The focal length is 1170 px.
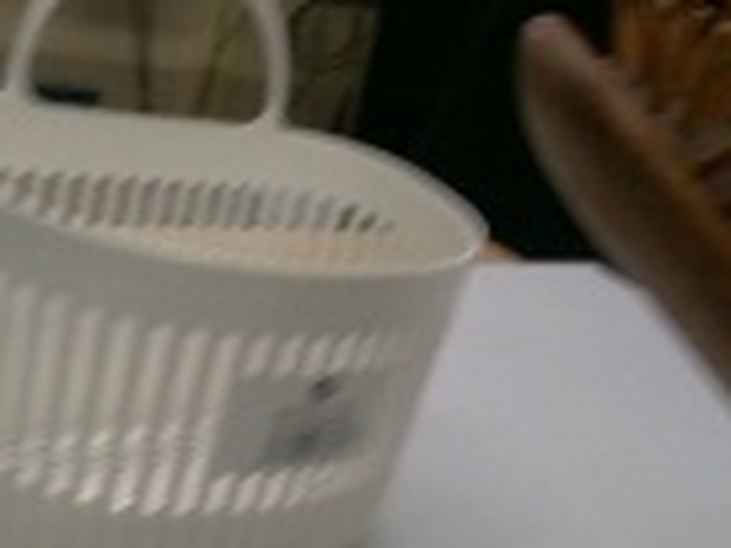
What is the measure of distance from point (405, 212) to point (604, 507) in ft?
0.46

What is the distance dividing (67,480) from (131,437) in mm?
20

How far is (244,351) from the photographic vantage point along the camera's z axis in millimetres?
277

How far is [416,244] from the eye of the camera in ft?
1.23

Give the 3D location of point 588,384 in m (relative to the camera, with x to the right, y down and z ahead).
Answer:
(0.104, 0.052, 0.541)

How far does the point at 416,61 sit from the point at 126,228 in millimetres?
1241

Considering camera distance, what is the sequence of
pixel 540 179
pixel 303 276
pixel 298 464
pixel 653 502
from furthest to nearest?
pixel 540 179
pixel 653 502
pixel 298 464
pixel 303 276

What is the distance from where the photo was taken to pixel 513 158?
5.328ft

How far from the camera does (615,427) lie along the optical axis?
19.80 inches

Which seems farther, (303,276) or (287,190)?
(287,190)

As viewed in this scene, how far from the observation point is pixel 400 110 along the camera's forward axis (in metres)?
1.60

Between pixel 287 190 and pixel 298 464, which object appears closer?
pixel 298 464

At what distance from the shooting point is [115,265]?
259 millimetres

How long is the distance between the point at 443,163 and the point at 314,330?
52.58 inches

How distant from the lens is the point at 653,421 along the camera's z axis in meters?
0.52

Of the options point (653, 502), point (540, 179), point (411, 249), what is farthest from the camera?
point (540, 179)

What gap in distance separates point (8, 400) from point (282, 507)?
0.08 metres

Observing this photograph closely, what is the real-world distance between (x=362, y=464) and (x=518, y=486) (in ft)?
0.41

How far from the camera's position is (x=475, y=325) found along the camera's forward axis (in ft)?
1.89

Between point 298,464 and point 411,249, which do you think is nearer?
point 298,464

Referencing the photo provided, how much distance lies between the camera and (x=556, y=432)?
0.48 meters

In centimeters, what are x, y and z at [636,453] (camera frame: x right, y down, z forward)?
(11.4, 7.6, 48.0)

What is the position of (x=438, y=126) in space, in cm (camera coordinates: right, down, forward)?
(9.9, -19.4, 158.7)
